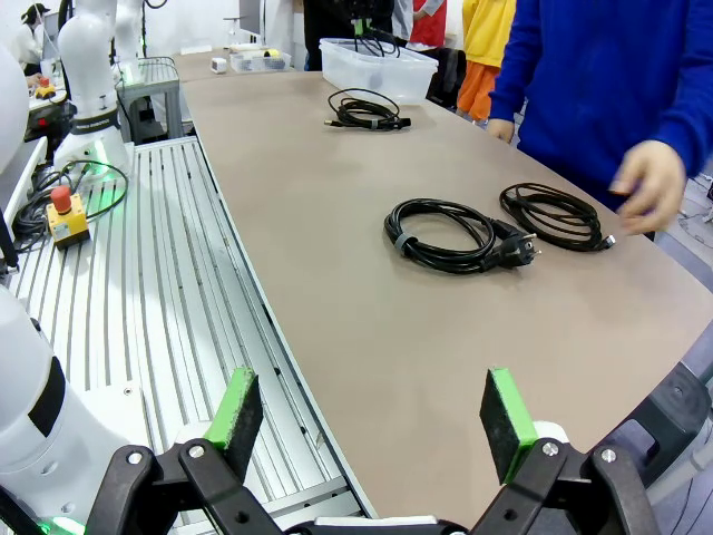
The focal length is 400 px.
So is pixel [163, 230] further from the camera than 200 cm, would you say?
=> No
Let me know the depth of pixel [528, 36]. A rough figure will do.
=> 77 cm
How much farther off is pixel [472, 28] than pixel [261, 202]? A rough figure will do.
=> 212 cm
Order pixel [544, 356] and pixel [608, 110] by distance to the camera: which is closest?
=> Pixel [544, 356]
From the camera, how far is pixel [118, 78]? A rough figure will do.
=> 152 cm
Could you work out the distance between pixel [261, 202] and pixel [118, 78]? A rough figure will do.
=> 171 cm
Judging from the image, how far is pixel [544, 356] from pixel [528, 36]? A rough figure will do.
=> 81 cm
